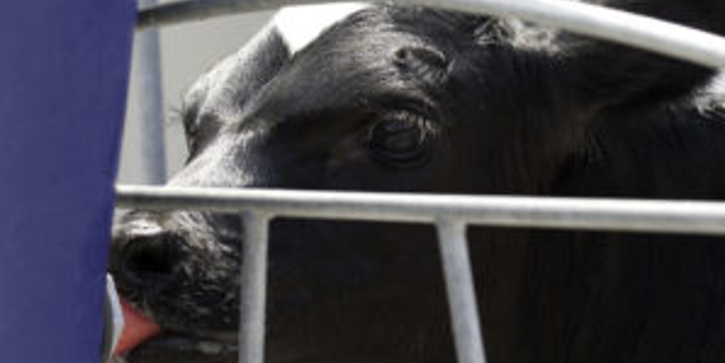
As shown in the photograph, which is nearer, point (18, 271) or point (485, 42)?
point (18, 271)

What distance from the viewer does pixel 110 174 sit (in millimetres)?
4086

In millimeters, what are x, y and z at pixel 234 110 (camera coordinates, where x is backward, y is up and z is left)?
(-5702, 91, 165)

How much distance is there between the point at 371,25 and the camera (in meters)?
5.67

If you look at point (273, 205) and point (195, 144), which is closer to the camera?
point (273, 205)

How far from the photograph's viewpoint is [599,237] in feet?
19.4

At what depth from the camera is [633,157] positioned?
595 cm

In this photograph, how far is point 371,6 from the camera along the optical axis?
5.73m

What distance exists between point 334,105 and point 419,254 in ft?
0.72

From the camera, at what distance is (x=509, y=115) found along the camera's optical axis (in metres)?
5.71

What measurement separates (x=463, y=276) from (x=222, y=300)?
113 centimetres

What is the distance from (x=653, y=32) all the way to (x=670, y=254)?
233 centimetres

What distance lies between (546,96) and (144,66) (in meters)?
0.60

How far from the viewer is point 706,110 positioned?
20.0 feet

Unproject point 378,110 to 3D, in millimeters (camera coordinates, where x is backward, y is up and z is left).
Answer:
(-5460, 87, -20)

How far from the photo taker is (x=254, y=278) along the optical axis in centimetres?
426

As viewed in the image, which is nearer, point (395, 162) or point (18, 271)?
point (18, 271)

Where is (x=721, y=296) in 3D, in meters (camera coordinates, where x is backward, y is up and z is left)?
(-5.92, -0.15, -0.48)

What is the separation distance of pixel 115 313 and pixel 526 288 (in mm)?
1704

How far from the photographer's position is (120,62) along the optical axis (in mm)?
4088

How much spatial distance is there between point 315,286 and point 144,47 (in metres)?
0.75
